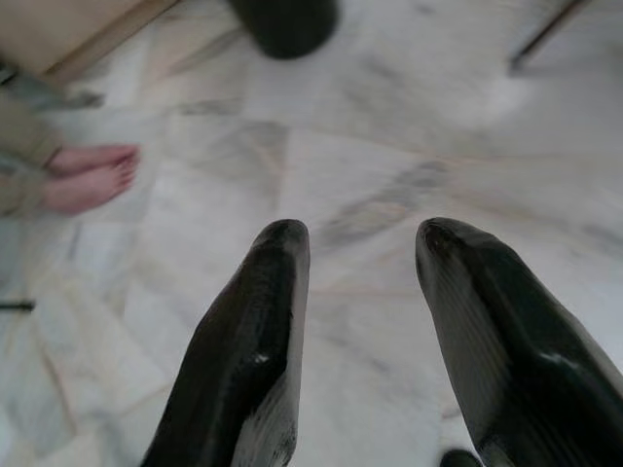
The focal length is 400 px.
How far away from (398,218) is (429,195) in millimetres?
78

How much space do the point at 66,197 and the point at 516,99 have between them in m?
0.995

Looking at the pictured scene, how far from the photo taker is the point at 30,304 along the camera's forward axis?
907 millimetres

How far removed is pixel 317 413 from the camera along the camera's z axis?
0.652m

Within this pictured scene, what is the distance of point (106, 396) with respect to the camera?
802 mm

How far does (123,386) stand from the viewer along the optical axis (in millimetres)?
798

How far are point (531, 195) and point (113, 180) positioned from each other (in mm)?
895

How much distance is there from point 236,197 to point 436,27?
22.26 inches

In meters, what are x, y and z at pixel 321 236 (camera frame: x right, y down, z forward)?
(0.024, 0.018, 0.774)

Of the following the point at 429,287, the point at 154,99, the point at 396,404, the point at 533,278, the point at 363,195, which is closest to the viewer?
the point at 533,278

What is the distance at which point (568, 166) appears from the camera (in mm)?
772

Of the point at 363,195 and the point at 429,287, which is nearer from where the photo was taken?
the point at 429,287

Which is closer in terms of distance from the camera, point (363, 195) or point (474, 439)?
point (474, 439)

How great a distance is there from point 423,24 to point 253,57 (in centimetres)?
39.2

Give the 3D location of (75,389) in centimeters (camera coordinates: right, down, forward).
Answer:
(-48.7, 33.8, 82.2)

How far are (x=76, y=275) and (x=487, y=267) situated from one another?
3.285 ft

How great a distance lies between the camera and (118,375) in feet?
2.643

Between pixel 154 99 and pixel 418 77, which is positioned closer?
pixel 418 77

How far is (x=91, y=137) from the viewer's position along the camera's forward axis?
101.7cm

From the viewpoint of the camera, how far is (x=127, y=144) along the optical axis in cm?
97.1

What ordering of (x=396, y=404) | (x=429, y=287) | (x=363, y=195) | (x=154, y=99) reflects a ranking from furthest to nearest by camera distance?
(x=154, y=99)
(x=363, y=195)
(x=396, y=404)
(x=429, y=287)

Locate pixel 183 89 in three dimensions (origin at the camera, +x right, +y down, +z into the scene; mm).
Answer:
(-309, -340, 969)

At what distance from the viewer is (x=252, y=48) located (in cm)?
94.8
